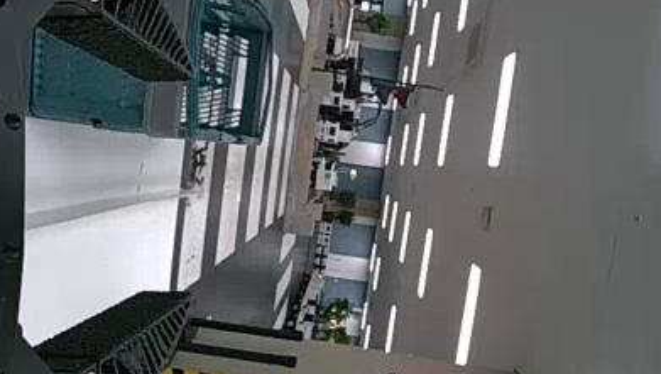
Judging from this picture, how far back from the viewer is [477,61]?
17.239 feet

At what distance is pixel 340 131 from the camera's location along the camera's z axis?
10104 millimetres

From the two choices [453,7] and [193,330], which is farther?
[453,7]

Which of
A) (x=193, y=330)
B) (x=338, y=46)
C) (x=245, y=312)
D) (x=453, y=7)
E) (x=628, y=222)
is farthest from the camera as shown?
(x=338, y=46)

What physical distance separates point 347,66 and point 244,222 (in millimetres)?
5920

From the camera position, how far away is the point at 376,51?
14192mm

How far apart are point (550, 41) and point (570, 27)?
0.981 feet

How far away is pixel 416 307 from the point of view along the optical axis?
22.457ft

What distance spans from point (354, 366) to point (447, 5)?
7585mm

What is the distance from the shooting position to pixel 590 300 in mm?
2305

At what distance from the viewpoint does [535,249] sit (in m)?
3.067

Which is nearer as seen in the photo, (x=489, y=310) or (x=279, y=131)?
(x=489, y=310)

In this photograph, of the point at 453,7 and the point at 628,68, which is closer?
the point at 628,68

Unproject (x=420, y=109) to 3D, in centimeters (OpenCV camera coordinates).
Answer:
(226.2, -196.5, 923.1)

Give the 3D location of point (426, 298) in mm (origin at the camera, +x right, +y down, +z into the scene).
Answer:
(1641, 1901, 6226)

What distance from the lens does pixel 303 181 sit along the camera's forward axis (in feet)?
24.099

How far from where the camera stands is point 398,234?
998.5 centimetres

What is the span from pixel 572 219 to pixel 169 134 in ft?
9.765

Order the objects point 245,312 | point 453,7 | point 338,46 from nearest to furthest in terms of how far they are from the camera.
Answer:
point 245,312
point 453,7
point 338,46

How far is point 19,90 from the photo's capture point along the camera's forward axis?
0.475 ft

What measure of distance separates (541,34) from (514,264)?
7.233 feet

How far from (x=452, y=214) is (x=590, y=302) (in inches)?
128.27

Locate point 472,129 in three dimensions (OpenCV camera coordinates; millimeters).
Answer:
(2003, -812, 5148)
